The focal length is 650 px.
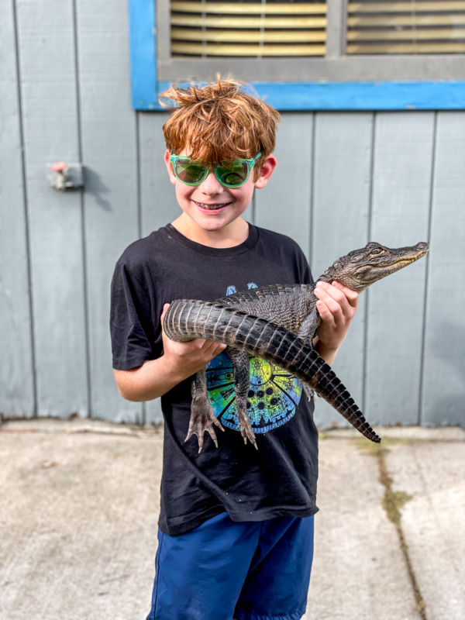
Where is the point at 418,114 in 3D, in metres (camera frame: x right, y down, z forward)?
(0.99, -1.04, 3.46)

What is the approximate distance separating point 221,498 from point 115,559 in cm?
122

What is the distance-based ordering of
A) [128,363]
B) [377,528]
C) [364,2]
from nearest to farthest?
[128,363] < [377,528] < [364,2]

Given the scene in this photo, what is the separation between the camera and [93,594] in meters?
2.46

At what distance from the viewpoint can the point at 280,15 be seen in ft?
11.3

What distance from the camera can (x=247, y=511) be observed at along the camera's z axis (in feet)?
5.48

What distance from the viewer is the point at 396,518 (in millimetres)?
2934

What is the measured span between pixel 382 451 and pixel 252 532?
78.2 inches

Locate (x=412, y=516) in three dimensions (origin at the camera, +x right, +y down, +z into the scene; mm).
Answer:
(819, 939, 2951)

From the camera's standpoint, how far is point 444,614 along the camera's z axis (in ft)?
7.75

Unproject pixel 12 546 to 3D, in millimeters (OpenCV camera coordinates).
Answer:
(-931, 1000, 2742)

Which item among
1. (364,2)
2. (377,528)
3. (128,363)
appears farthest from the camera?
(364,2)

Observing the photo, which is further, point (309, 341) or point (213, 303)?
point (309, 341)

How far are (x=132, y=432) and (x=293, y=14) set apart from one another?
2.46 metres

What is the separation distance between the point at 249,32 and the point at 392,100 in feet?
2.75

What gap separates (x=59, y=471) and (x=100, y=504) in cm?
41

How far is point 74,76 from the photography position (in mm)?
3479

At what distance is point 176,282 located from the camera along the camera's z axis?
1.69 m

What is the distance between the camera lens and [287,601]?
70.6 inches

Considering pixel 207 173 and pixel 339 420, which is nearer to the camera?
pixel 207 173

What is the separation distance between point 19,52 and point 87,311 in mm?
1446

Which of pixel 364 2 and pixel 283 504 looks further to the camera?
pixel 364 2

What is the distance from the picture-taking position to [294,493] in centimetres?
173
